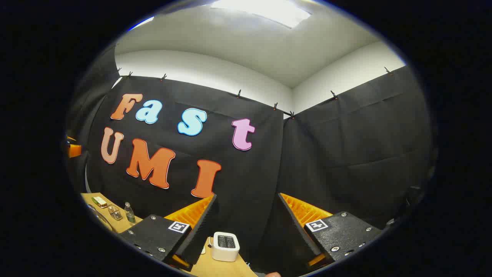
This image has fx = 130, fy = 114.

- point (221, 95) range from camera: 102.7 centimetres
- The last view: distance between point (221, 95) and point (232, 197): 97.9 centimetres
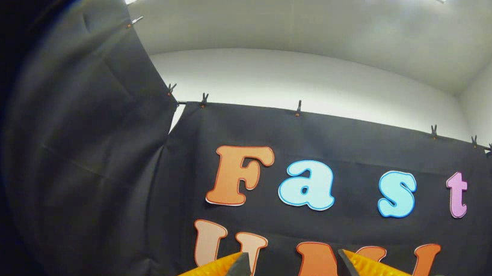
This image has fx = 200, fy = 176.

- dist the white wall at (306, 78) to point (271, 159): 83.5 centimetres
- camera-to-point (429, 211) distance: 38.3 centimetres
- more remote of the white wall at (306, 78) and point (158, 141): the white wall at (306, 78)
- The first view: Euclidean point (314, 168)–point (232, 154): 62.1 centimetres
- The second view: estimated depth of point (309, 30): 116.5 centimetres
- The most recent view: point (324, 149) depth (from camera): 57.7 centimetres
